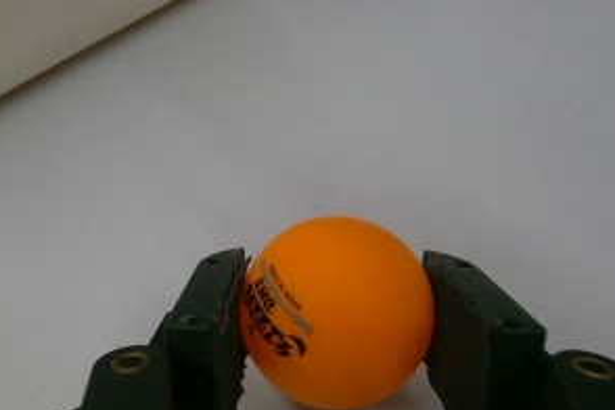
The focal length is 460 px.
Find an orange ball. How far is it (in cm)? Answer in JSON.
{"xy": [335, 310], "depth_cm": 6.7}
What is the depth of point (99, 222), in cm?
15.6
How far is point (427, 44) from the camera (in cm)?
19.5
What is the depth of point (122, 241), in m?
0.151
